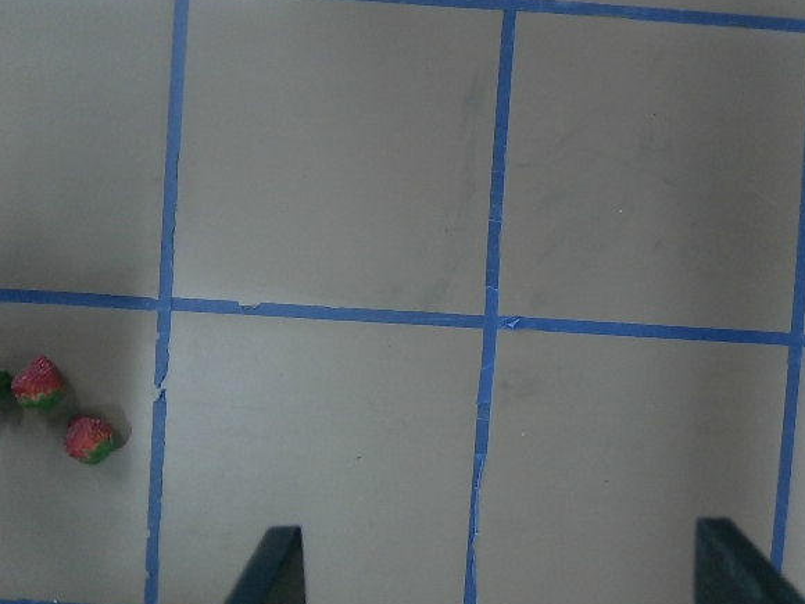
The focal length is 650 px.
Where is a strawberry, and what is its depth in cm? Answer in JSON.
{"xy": [38, 382], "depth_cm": 45.2}
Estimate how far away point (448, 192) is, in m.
0.480
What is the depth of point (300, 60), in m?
0.473
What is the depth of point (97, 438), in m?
0.458
